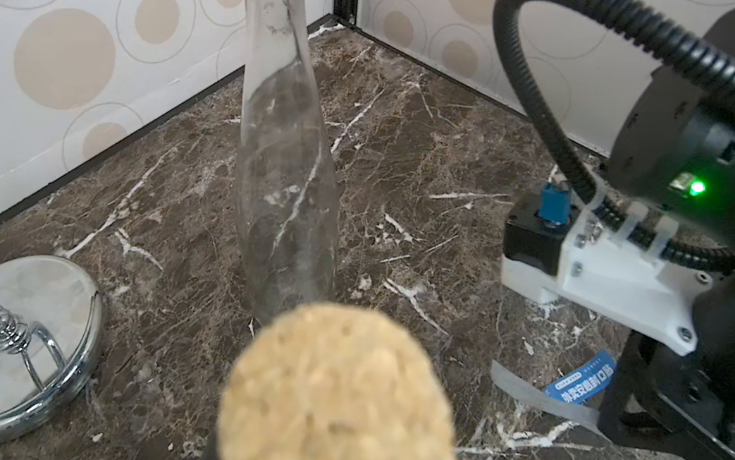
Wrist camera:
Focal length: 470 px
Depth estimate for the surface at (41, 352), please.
14.4 in
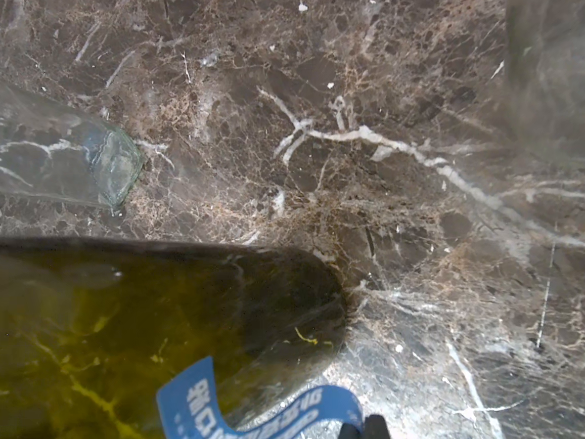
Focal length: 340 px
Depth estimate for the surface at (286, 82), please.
9.4 in
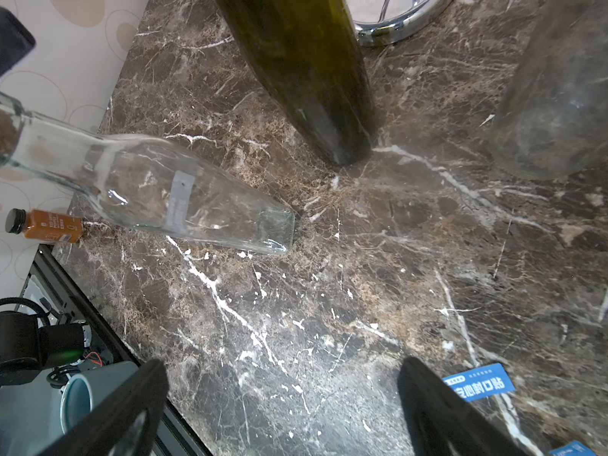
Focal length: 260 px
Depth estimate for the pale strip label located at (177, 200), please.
6.2 in
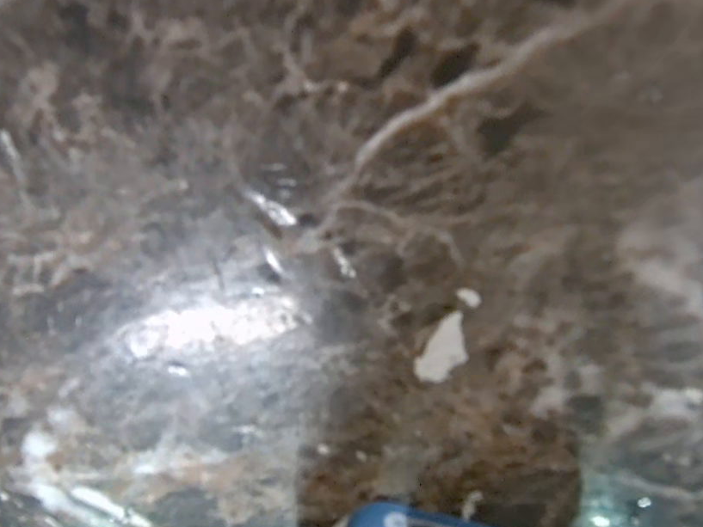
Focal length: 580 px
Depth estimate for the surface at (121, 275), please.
3.2 in
